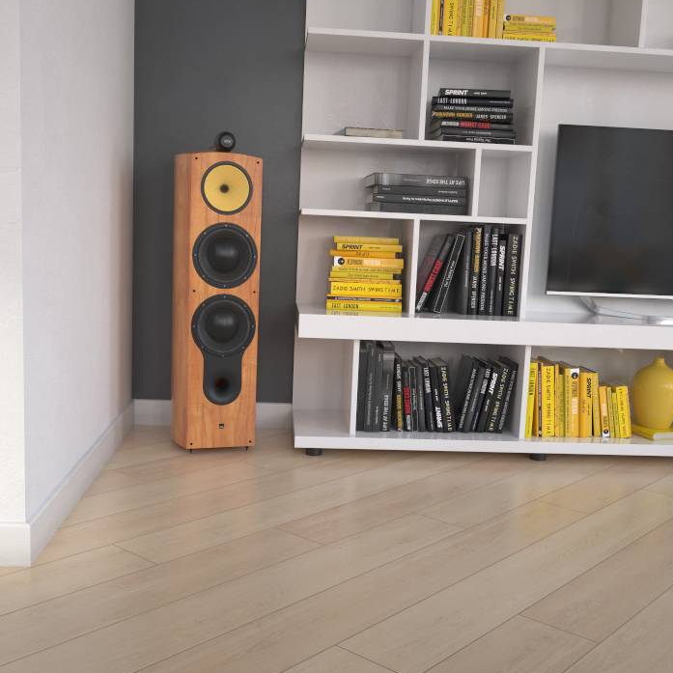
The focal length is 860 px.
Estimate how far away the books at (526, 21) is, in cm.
306.9
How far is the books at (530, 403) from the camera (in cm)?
313.2
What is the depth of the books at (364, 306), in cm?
317.8
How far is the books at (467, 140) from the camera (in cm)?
310.1
